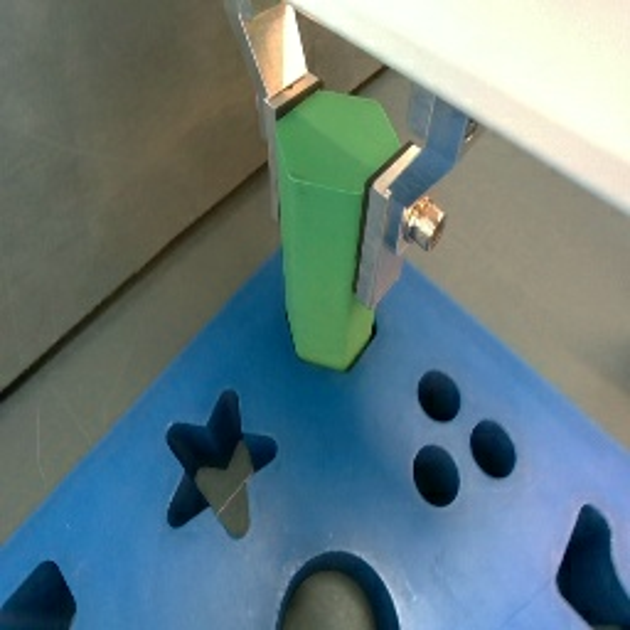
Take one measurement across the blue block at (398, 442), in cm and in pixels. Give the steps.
Real size ≈ 21.6 cm
Edges: (102, 442), (614, 442)
Size in pixels = 614 - 102 = 512 px
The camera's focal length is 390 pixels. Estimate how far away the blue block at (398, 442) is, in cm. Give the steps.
Distance = focal length · real size / size in pixels = 390 · 21.6 / 512 = 16.5 cm
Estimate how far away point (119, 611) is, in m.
0.136
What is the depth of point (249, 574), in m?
0.141
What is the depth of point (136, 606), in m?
0.137
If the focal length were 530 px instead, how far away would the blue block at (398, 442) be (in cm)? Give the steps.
Distance = focal length · real size / size in pixels = 530 · 21.6 / 512 = 22.4 cm
